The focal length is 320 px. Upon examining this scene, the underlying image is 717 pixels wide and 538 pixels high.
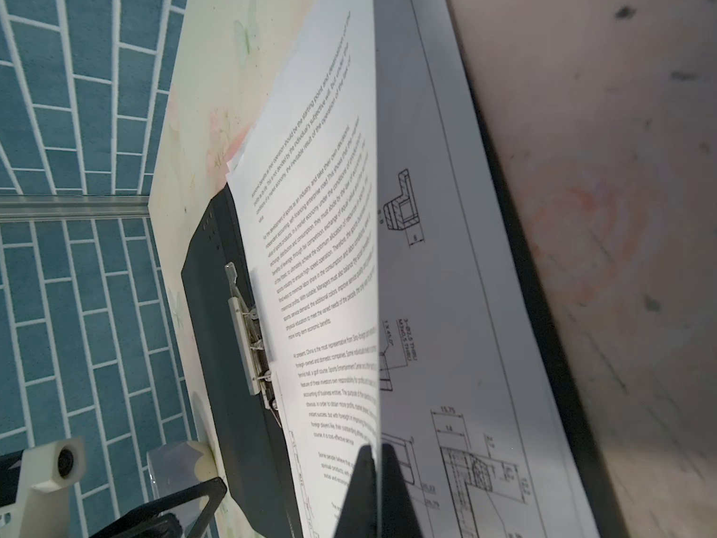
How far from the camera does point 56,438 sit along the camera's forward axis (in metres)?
0.534

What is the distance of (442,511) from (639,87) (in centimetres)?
15.5

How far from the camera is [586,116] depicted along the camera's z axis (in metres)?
0.081

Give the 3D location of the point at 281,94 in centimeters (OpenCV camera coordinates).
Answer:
(-4.5, -9.7, 19.4)

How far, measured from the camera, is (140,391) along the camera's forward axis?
0.611 metres

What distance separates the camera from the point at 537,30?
8.8 centimetres

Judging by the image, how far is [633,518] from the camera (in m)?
0.081

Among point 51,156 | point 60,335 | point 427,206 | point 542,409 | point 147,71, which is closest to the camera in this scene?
point 542,409

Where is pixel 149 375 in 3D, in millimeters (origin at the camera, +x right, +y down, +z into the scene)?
(-402, 194, 625)

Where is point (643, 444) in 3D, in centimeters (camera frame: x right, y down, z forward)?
(7.5, 4.3, 7.9)

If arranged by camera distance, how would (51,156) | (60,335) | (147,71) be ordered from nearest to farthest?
1. (147,71)
2. (51,156)
3. (60,335)

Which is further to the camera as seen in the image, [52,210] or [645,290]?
[52,210]

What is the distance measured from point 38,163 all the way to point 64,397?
357 millimetres

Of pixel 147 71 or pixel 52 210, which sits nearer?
pixel 147 71

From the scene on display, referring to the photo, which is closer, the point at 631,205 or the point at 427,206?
the point at 631,205

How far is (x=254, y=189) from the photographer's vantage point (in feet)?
0.777

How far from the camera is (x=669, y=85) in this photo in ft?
0.227

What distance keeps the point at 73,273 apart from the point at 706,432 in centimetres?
80.3

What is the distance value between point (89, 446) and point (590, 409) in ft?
2.438

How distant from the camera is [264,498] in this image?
0.300 metres

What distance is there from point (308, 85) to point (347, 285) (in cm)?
10.1

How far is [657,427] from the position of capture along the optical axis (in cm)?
7.6

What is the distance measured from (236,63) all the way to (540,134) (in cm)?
23.6
